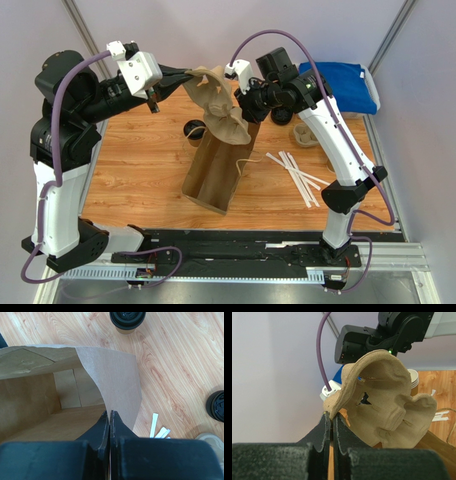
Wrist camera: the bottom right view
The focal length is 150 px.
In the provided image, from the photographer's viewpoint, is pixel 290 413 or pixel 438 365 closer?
pixel 290 413

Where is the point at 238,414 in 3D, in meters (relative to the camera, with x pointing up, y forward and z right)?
(-0.070, 0.557, -0.414)

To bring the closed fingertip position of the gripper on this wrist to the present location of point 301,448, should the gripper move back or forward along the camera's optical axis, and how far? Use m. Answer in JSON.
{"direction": "back", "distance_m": 0.117}

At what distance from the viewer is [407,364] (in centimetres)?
91.0

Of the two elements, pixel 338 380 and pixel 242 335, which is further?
pixel 338 380

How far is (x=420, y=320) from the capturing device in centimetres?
24.0

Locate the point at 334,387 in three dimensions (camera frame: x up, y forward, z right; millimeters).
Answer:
(16, 291, -18)

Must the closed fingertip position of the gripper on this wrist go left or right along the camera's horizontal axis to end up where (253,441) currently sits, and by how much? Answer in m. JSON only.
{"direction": "left", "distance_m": 0.373}

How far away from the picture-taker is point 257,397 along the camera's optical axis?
2.009 feet

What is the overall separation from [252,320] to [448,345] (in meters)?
0.89

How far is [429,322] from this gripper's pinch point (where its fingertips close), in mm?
233

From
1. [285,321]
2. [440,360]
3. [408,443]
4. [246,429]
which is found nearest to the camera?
[408,443]

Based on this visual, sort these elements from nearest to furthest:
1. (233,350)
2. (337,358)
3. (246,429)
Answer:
(337,358) → (233,350) → (246,429)

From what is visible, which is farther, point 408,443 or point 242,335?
point 242,335

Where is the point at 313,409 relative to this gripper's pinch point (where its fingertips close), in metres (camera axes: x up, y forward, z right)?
(-0.059, 0.725, -0.170)

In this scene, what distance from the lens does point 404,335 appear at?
0.25m

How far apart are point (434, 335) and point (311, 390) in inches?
26.72

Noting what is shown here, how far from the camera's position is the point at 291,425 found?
2.494 feet

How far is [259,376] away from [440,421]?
2.585 feet

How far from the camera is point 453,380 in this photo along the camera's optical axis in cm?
75.6

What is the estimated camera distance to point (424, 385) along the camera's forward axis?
0.81 meters

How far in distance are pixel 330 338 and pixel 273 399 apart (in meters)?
0.53

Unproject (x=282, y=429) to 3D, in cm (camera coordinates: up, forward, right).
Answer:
(-16.7, 72.1, -30.2)

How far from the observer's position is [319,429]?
96 mm

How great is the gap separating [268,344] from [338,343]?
0.49 meters

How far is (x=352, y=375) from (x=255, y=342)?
2.075 feet

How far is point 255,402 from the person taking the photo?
608 millimetres
